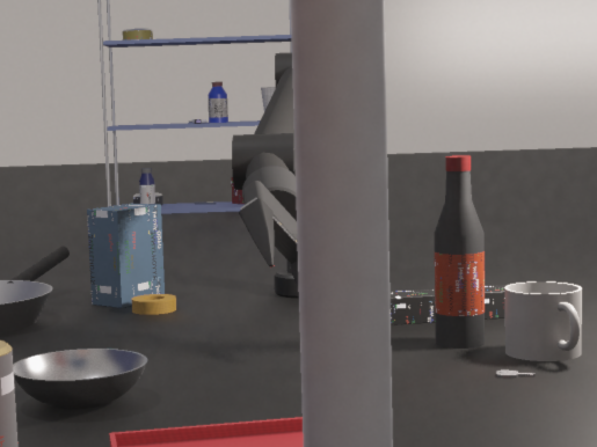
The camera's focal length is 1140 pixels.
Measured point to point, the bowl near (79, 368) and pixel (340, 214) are 0.9 metres apart.
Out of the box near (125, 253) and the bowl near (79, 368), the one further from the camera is the box.
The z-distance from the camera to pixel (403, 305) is 1.5 metres.
